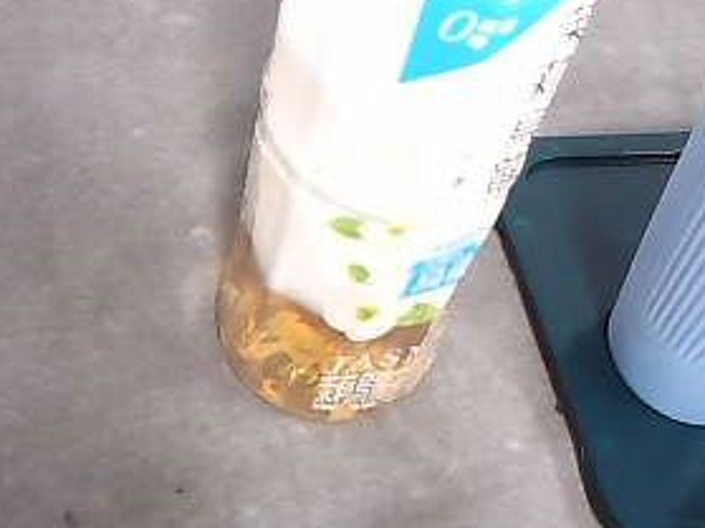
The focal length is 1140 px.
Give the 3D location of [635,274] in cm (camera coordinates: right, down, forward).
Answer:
(8.6, 0.3, 34.3)

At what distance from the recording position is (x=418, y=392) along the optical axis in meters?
0.354

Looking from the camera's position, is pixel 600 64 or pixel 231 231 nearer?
pixel 231 231

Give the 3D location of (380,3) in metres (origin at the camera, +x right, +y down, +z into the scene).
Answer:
(0.005, -0.048, 0.214)

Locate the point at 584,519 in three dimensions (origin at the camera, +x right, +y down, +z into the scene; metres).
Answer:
(0.069, 0.077, 0.338)

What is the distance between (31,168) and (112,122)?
31 mm

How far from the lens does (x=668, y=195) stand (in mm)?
317

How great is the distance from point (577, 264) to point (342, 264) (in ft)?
0.438

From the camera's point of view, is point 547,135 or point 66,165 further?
point 547,135

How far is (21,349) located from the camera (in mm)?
340

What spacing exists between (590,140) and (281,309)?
0.164 metres

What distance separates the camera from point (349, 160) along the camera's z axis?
24.7 centimetres

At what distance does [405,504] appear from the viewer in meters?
0.332

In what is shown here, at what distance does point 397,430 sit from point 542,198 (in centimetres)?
10.5

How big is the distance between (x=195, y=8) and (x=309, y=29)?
203 mm

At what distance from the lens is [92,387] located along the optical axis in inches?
13.26

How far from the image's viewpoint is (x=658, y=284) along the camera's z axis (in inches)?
12.74

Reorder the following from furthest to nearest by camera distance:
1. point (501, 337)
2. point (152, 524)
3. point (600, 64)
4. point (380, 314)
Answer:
point (600, 64)
point (501, 337)
point (152, 524)
point (380, 314)

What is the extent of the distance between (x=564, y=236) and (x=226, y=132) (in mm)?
119

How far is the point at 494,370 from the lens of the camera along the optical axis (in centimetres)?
36.2

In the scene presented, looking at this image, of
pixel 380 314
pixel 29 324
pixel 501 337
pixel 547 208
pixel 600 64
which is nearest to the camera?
pixel 380 314

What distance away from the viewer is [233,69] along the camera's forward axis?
1.356 feet
